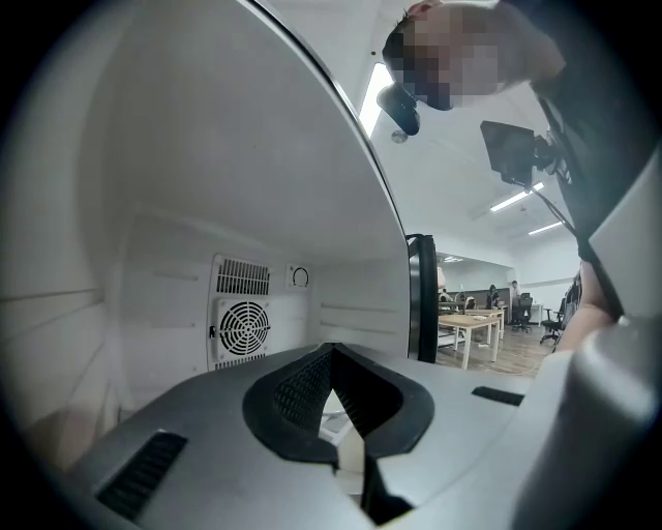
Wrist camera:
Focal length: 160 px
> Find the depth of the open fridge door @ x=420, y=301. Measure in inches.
10.5 inches
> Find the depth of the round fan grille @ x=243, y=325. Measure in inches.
8.0 inches
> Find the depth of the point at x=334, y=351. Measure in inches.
3.8 inches
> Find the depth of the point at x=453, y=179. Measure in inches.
96.0 inches
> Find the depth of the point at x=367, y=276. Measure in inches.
12.1 inches
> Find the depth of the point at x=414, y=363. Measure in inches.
2.8 inches
